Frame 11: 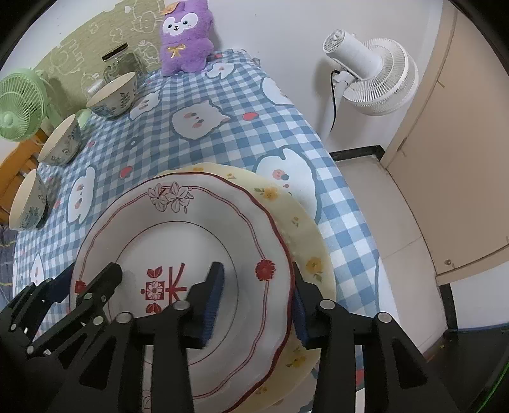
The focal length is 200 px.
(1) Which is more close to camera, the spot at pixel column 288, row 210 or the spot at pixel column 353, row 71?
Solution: the spot at pixel column 288, row 210
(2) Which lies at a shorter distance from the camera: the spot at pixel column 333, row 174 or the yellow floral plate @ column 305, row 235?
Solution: the yellow floral plate @ column 305, row 235
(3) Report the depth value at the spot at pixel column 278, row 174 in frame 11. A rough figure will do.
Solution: 20 centimeters
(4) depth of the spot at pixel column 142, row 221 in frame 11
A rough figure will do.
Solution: 15 centimeters
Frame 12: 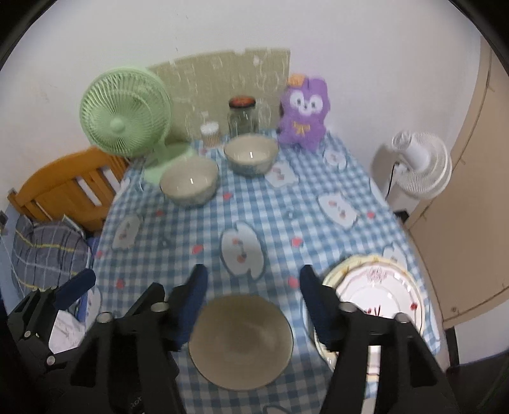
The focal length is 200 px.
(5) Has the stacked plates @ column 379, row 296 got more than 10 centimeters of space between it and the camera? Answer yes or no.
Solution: yes
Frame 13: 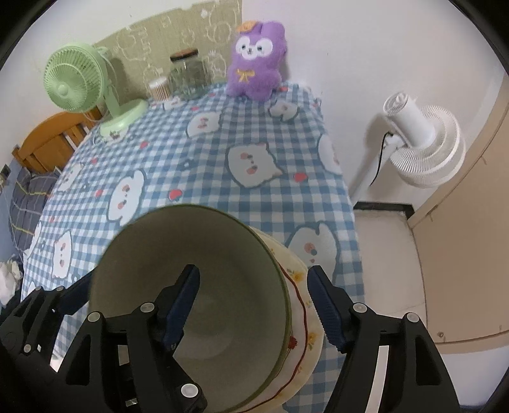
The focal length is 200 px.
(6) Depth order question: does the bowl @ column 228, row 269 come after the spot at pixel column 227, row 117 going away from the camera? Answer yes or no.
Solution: no
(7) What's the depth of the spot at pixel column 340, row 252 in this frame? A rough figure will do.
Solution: 23 centimeters
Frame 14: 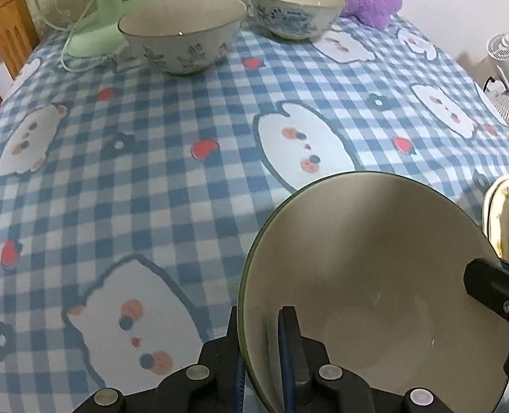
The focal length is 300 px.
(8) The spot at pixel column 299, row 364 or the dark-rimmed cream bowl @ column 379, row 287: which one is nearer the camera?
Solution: the spot at pixel column 299, row 364
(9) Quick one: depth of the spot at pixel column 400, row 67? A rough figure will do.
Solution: 35 centimeters
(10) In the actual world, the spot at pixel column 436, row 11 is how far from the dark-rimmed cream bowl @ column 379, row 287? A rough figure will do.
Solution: 73 centimeters
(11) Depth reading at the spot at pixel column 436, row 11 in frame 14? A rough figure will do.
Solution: 50 centimeters
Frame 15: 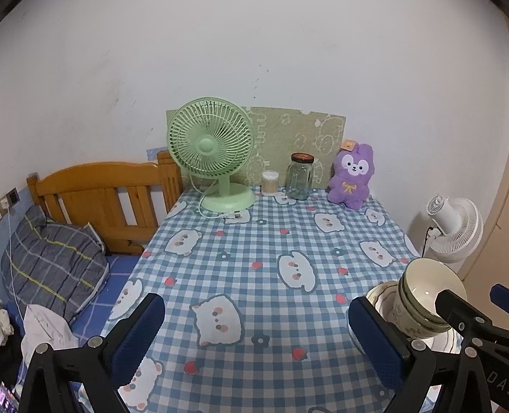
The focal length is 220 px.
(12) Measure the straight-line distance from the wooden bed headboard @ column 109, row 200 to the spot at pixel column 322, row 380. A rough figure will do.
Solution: 95 centimeters
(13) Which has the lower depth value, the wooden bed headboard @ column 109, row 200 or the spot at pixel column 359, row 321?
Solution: the spot at pixel column 359, row 321
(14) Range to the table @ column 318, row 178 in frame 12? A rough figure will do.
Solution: 46 centimeters
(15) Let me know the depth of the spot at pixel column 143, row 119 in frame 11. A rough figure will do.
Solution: 28 centimeters
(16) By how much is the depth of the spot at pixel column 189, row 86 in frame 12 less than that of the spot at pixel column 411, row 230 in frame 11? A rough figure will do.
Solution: 44 centimeters
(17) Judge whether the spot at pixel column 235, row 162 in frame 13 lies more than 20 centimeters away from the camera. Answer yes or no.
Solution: yes
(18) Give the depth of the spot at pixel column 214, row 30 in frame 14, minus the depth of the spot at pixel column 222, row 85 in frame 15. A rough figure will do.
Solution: -40 centimeters
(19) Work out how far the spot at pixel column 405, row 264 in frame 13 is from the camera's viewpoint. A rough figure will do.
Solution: 89 centimeters
